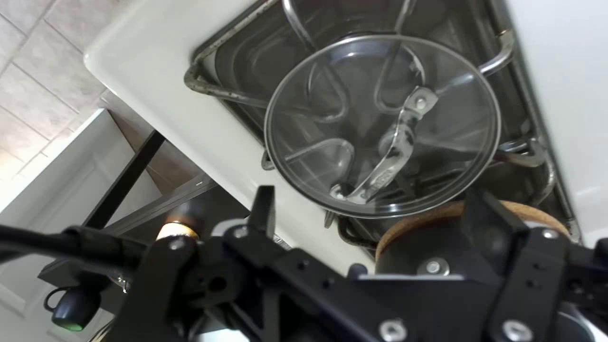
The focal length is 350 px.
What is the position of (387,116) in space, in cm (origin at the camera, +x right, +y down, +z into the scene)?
(6.2, -4.2, 26.3)

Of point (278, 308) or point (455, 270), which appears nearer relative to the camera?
point (278, 308)

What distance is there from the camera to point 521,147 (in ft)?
0.950

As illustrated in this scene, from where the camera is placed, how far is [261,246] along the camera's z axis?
0.368 feet

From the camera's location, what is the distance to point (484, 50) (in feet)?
0.846

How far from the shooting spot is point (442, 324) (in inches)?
3.25

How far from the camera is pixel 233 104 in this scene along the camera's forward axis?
32.1 centimetres

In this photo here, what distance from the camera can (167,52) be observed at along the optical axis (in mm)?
288

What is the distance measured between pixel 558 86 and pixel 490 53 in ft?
0.199

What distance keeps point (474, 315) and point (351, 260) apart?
15.24 inches

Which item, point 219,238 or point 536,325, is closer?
point 536,325

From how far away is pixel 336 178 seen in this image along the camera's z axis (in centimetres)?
30.5

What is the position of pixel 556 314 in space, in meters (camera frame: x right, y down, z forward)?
(0.055, 0.031, 0.077)

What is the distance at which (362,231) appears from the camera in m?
0.408

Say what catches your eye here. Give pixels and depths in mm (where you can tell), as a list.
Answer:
- clear pot lid (375, 128)
- burner grate (228, 94): 272 mm

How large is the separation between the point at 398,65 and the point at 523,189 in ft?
0.624

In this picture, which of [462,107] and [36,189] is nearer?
[462,107]

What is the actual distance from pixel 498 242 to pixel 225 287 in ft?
0.332
